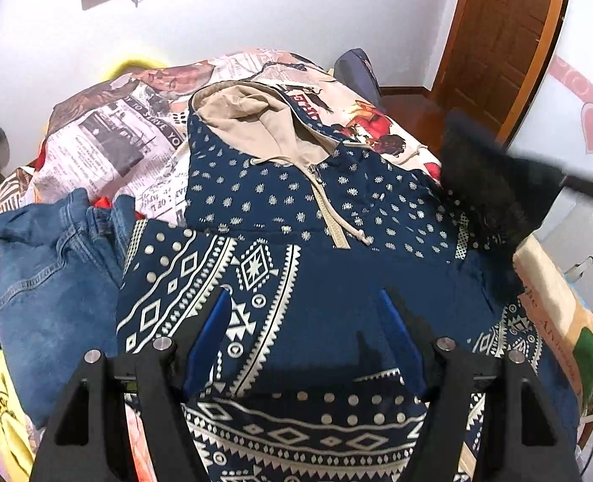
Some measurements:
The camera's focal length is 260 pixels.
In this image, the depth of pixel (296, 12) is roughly 95.3 centimetres.
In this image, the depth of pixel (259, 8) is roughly 87.1 centimetres.
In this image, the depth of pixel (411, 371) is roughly 7.1 centimetres.
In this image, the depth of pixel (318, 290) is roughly 22.5 centimetres.
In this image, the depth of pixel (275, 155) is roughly 31.3 centimetres.
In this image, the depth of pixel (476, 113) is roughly 138.0 centimetres.
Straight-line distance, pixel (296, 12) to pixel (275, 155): 123.7 centimetres.
